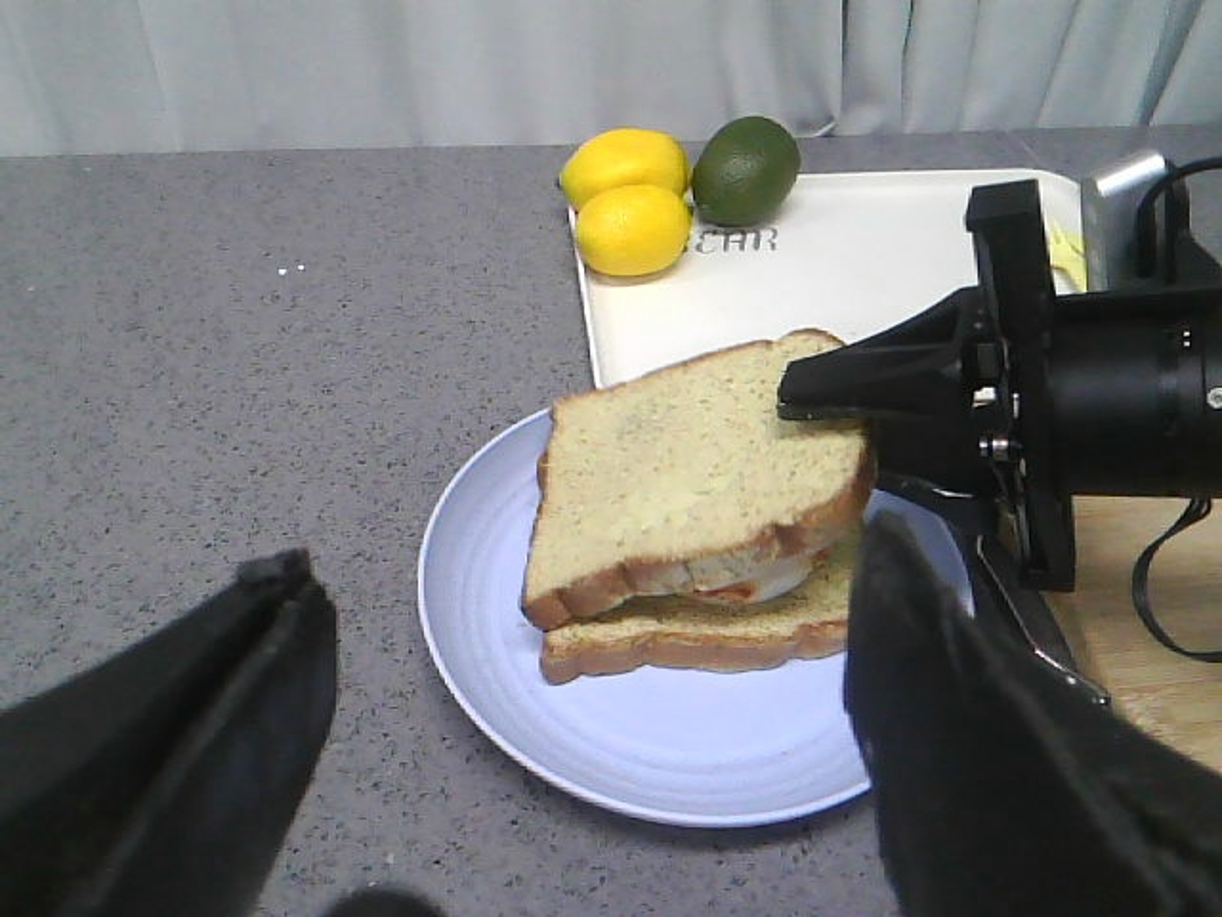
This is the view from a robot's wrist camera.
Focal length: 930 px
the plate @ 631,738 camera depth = 35 centimetres
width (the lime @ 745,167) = 7 centimetres
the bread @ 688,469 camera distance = 37 centimetres
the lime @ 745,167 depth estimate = 61 centimetres
